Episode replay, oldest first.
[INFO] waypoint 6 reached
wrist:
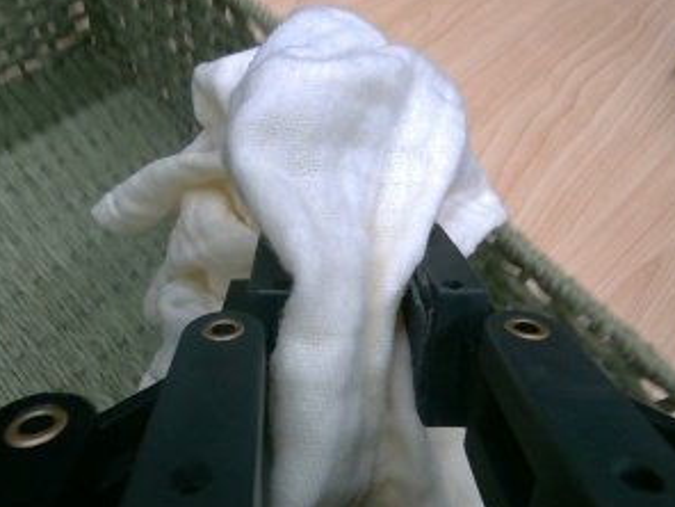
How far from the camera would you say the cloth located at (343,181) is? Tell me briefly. About 0.097m.
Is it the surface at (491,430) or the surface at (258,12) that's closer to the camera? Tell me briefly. the surface at (491,430)
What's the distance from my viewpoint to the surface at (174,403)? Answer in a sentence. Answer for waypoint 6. The surface at (174,403) sits about 0.059m away.
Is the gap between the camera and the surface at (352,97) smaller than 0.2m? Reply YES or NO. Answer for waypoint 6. YES
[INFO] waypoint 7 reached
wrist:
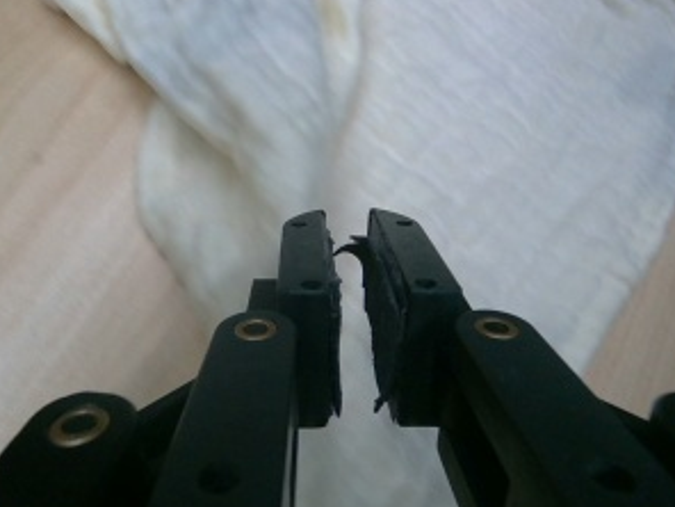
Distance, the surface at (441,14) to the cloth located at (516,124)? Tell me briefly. 0.055m or so.
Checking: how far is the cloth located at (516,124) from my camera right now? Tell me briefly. Somewhere near 0.185m.
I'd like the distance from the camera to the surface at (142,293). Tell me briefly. About 0.139m.
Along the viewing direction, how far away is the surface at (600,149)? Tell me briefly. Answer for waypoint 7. Estimated at 0.188m.
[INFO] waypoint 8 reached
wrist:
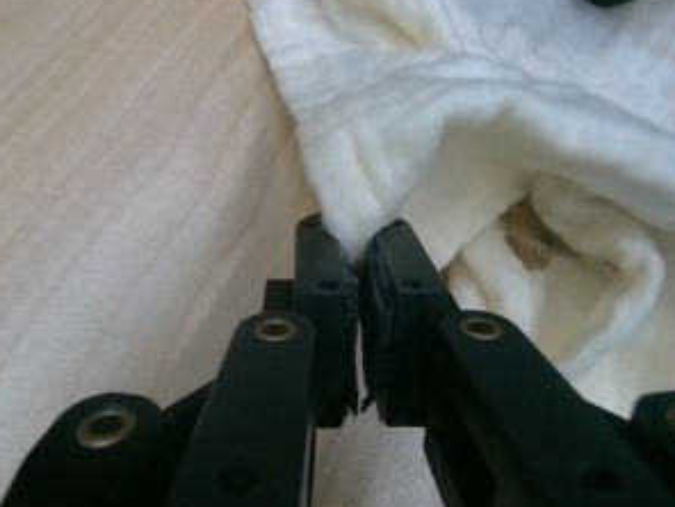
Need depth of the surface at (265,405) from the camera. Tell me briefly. Roughly 0.059m from the viewpoint.
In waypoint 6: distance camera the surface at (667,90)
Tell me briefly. Somewhere near 0.403m.
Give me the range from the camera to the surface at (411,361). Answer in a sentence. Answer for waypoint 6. The depth is 0.094m.
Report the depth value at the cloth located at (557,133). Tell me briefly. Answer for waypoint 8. Estimated at 0.098m.
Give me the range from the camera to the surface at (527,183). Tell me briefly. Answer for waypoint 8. 0.111m from the camera.
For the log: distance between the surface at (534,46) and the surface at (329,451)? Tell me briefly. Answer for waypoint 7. About 0.172m apart.
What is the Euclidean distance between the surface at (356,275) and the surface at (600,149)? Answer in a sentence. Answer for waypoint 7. The distance is about 0.109m.
